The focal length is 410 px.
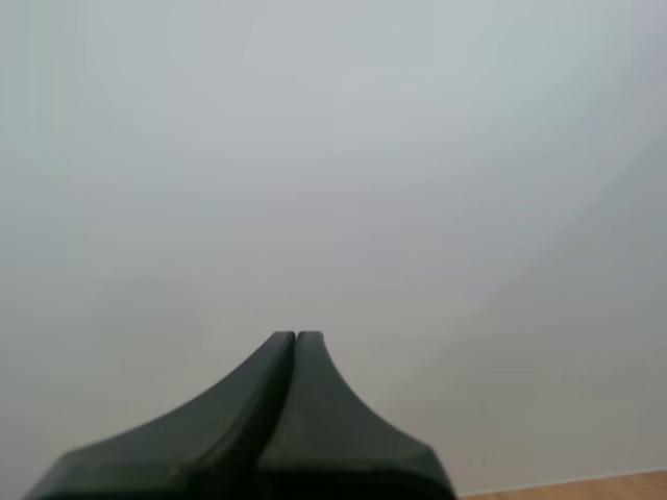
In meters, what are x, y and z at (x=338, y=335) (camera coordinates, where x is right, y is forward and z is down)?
(-0.003, 0.516, 0.111)

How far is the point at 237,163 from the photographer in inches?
19.00

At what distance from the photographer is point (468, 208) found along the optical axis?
0.526 metres

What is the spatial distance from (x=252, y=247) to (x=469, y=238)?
27.8 cm

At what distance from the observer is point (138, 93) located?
44.1 cm

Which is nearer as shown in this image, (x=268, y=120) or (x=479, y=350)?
(x=268, y=120)

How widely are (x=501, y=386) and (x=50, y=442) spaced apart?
0.572 m

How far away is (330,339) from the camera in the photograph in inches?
20.27

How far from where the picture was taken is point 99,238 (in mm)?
484

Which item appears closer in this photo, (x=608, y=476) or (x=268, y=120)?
(x=268, y=120)

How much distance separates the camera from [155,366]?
496mm

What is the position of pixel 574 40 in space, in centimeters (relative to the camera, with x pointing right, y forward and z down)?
(27.7, 47.5, -24.8)

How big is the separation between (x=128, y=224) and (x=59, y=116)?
13.6 cm

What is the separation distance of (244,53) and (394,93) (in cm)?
17.1

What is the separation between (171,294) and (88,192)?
0.154m

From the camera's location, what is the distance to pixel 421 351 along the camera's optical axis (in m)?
0.527

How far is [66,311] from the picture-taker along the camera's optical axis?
483 millimetres

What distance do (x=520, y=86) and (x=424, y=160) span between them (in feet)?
0.456

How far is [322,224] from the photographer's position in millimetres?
507

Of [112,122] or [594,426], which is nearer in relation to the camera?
[112,122]

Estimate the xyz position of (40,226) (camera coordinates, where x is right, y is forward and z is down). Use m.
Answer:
(-0.357, 0.476, -0.027)
